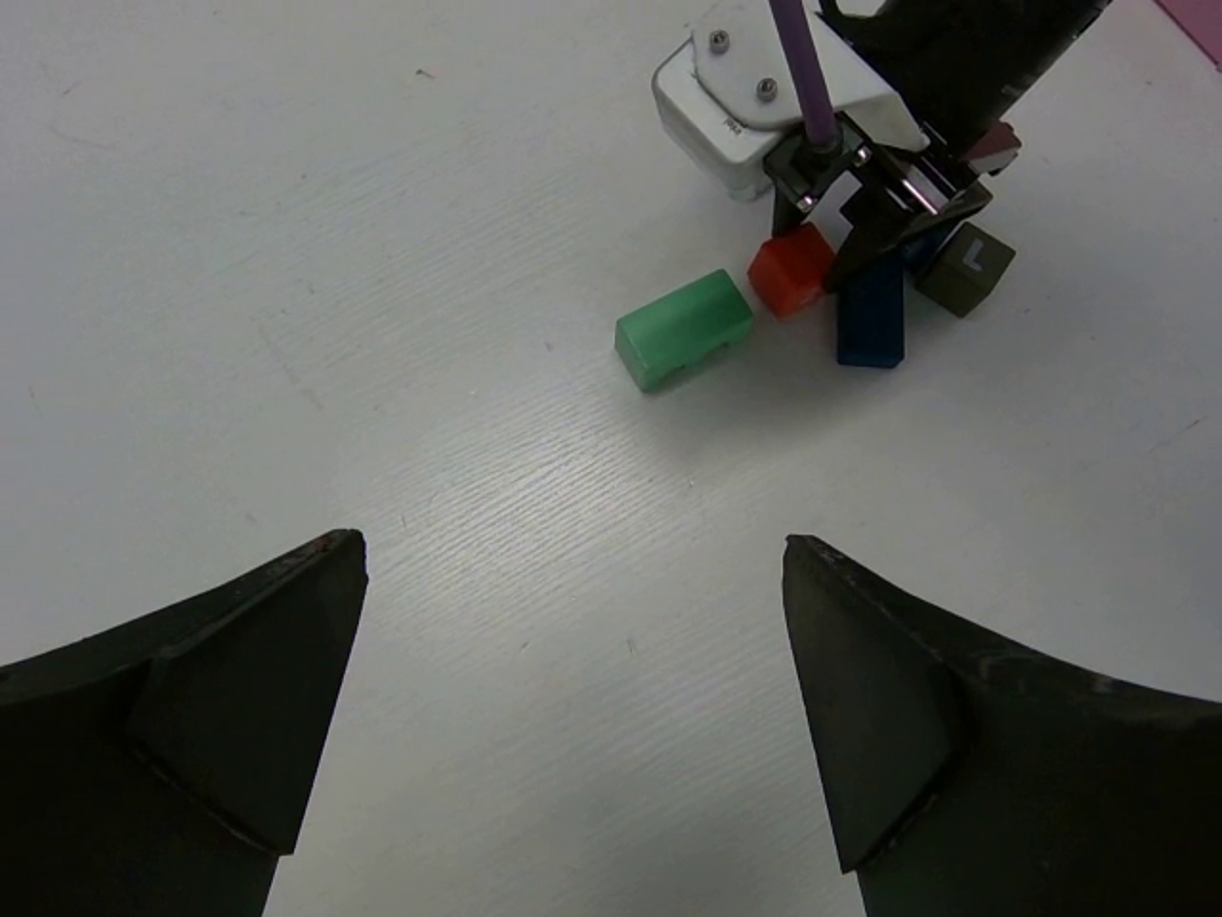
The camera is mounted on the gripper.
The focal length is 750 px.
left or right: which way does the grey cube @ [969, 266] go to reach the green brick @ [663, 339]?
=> left
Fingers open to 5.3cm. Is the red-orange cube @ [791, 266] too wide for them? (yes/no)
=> no
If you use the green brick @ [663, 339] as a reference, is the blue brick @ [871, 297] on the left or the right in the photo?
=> right
